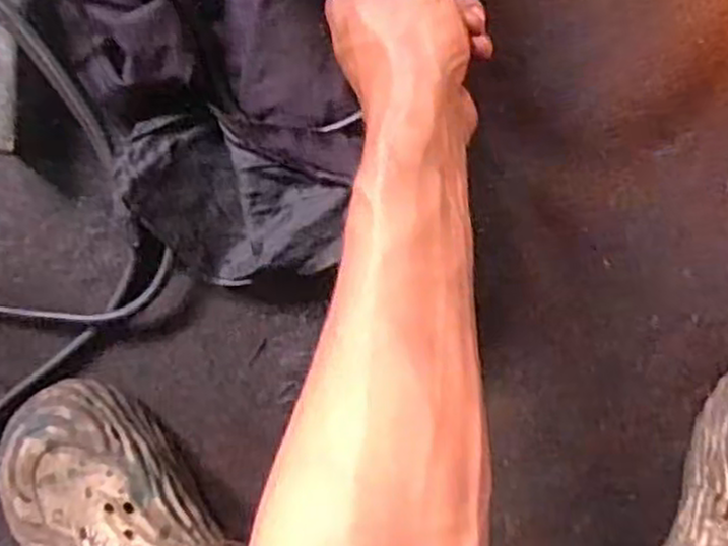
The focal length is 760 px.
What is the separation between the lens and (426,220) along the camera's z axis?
323 millimetres

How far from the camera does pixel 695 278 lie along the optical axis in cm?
53.1

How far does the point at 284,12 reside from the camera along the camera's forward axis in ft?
1.520

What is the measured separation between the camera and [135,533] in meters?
0.496

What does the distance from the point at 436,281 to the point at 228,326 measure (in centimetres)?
24.7

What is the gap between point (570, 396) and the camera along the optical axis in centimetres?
54.8

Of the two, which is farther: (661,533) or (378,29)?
(661,533)

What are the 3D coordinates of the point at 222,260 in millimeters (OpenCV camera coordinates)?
(-95, -11, 519)

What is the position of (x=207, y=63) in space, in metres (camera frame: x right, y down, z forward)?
(-0.098, -0.133, 0.466)

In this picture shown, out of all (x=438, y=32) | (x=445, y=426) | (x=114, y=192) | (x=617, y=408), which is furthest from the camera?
(x=617, y=408)

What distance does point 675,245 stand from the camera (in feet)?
1.730

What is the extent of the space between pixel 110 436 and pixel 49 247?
137mm

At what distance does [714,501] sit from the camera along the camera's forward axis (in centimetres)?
51.9

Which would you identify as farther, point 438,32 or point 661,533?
point 661,533

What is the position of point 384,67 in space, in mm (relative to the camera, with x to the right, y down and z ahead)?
(9, -94, 337)

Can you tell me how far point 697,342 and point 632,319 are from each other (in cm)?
4.6

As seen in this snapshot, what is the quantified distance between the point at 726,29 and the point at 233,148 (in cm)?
33.1

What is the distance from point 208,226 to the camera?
509 mm

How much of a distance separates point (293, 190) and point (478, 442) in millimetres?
229

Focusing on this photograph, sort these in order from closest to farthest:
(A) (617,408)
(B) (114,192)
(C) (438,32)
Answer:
1. (C) (438,32)
2. (B) (114,192)
3. (A) (617,408)

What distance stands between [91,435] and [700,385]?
0.406 meters

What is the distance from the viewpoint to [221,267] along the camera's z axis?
52.0 cm
